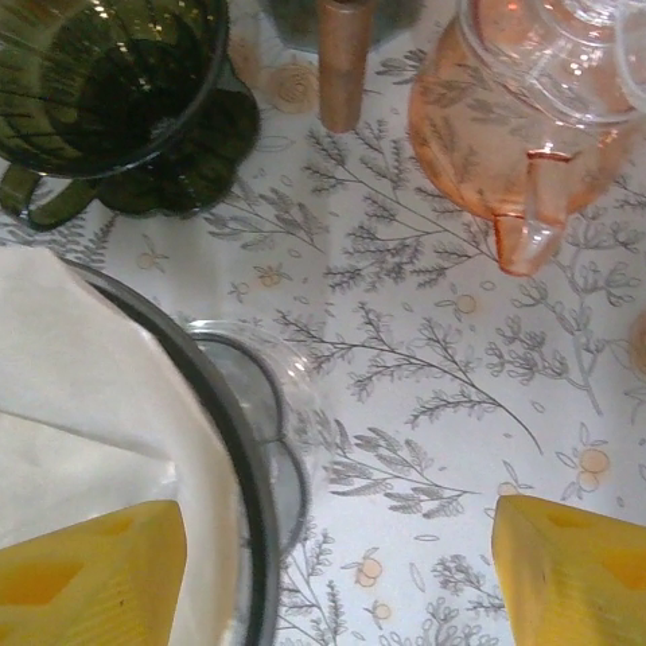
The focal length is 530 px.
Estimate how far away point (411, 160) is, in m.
0.26
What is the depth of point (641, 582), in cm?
7.2
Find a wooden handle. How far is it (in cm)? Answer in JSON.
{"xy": [345, 19], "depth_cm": 17.5}
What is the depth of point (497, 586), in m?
0.24
